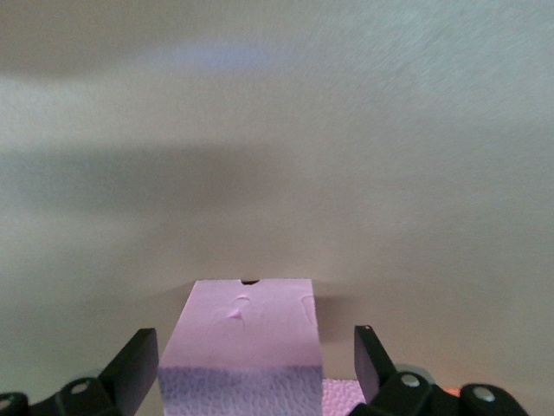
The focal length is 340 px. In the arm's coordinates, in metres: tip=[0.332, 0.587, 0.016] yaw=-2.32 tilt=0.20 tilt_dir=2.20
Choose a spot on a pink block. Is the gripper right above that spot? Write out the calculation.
Pink block: pixel (242, 334)
Where the gripper would land: (256, 331)
Gap right in the image ≈ -0.003 m
Gap up in the image ≈ 0.018 m
Image right, in the arm's axes = (cos(yaw), sin(yaw)) = (cos(-2.32), sin(-2.32)) = (-0.681, -0.732)
Image up, in the arm's axes = (-sin(yaw), cos(yaw)) = (0.732, -0.681)
Move = gap right × image right + gap up × image up = -0.003 × (-0.681, -0.732) + 0.018 × (0.732, -0.681) = (0.015, -0.010) m
New position = tip + move = (0.332, 0.587) + (0.015, -0.010) = (0.347, 0.577) m
Distance to move = √(0.015² + (-0.010)²) = 0.018 m
Lined up (within 0.02 m)? 0.018 < 0.02, so yes
